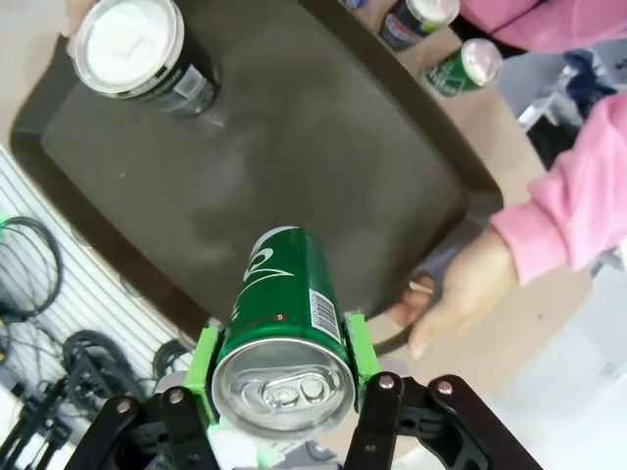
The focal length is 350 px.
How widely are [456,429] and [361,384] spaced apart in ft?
0.110

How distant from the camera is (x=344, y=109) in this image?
290mm

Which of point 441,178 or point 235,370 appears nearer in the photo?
point 235,370

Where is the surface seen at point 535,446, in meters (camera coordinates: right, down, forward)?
(0.983, 0.902, 1.180)

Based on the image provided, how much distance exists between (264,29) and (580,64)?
1667mm

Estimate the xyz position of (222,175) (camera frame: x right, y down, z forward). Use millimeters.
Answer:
(-78, -58, 293)

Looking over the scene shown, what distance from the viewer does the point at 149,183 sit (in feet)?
0.941

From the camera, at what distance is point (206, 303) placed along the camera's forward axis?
329mm

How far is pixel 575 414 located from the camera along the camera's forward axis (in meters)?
1.119

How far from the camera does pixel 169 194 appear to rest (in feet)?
0.958

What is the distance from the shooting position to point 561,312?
1.837 feet

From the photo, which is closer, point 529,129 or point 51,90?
point 51,90

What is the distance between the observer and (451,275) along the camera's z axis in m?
0.269

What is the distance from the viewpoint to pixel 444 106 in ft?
1.442

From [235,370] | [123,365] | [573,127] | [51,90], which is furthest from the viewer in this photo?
[573,127]

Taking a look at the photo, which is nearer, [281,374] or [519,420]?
[281,374]

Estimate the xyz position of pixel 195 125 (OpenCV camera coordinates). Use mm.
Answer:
(-100, -99, 278)

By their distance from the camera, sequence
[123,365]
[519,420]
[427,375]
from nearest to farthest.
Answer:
[427,375] → [123,365] → [519,420]

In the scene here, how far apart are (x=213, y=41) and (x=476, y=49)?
0.256 meters

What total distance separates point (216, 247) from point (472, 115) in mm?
386

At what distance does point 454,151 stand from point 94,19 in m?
0.292

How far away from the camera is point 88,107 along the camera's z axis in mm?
258

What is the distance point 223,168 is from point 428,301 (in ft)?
0.723
